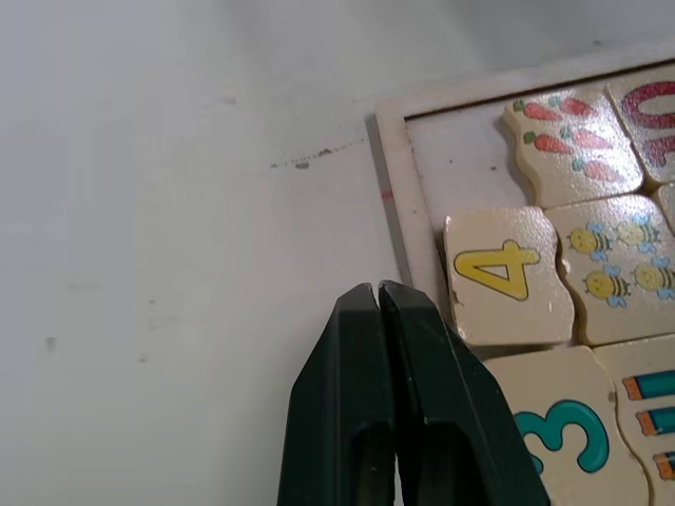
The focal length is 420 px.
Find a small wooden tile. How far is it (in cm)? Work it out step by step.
Pixel: (509, 297)
Endpoints: (502, 208), (516, 343)
Size in the image = √((516 - 502)² + (343 - 208)²) = 136 px
Actual size ≈ 3.6 cm
Depth = focal length · actual size / size in the image = 420 · 3.6 / 136 = 11.1 cm
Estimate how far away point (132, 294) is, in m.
0.120
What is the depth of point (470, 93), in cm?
12.9
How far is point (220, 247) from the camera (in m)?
0.122
